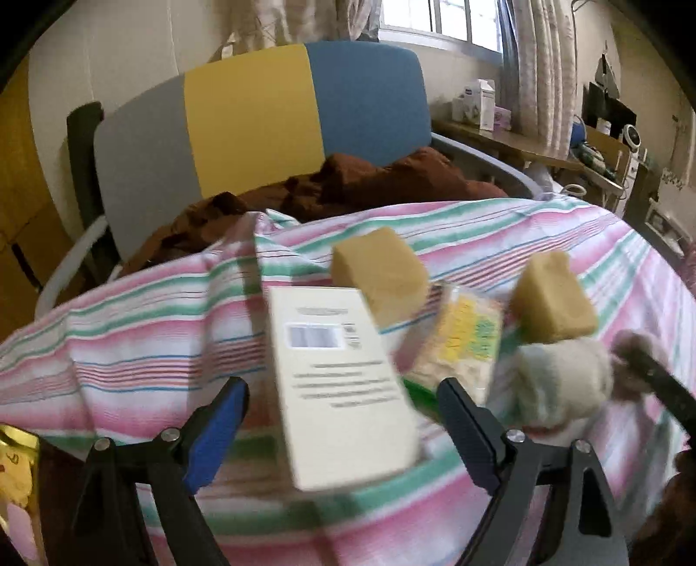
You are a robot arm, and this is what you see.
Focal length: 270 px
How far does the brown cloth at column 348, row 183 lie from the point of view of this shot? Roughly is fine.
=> Close to 50 centimeters.
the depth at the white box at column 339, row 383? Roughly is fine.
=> Roughly 10 centimeters.
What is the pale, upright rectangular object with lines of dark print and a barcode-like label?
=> It is a white box with printing on it.
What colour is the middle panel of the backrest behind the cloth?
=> Yellow
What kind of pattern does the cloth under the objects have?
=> Pink, green and white stripes
